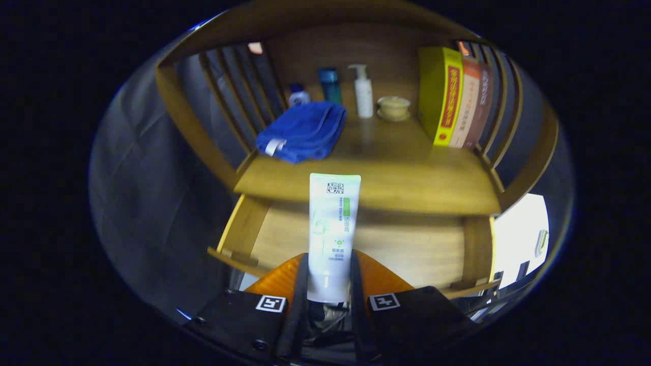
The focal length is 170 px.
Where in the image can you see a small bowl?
(393,108)

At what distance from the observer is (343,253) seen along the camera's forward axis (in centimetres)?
11.4

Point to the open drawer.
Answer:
(407, 249)

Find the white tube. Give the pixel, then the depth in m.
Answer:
(333, 229), 0.116 m

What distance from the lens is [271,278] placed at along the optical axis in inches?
3.50

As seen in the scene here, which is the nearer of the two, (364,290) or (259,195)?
(364,290)

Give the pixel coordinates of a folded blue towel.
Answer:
(302, 131)

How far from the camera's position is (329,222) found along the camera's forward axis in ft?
0.384

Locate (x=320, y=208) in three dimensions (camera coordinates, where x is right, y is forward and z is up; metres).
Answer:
(-0.007, 0.119, -0.015)

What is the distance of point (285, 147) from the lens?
1.180ft

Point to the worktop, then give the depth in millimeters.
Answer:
(396, 173), 342 millimeters

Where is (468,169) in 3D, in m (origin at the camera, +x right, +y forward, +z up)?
(0.356, 0.315, 0.061)

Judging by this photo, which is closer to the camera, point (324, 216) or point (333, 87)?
point (324, 216)

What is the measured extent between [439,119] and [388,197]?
27.1 centimetres

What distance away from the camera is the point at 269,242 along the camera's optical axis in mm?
440

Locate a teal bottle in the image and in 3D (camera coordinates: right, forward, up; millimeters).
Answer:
(330, 84), at (1, 421, 375)

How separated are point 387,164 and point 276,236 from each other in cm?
37.1

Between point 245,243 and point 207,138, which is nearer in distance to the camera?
point 207,138

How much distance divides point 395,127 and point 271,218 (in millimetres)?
493

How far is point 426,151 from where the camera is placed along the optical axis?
37.1 centimetres

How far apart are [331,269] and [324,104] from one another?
0.445 m

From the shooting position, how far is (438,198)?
0.944 feet

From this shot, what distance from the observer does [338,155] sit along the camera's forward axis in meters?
0.406
